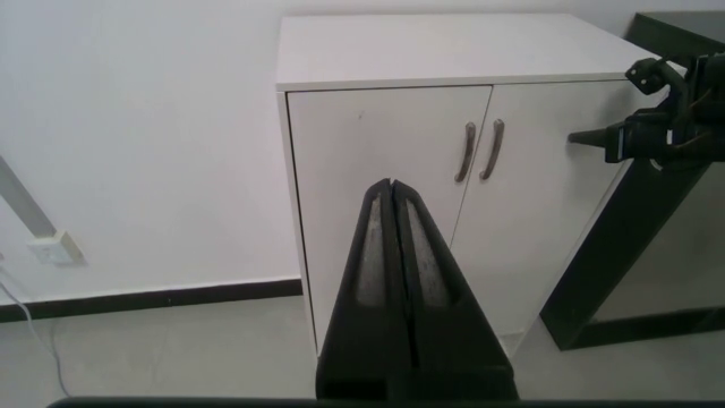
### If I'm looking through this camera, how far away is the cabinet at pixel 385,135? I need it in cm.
Approximately 44.6 centimeters.

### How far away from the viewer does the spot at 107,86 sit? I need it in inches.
Looks like 24.6 inches.

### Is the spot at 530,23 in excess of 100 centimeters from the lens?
no

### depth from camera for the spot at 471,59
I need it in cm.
Somewhere near 45.8 centimeters.

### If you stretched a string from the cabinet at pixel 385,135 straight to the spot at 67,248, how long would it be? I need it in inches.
I get 31.7 inches.

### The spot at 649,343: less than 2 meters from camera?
yes

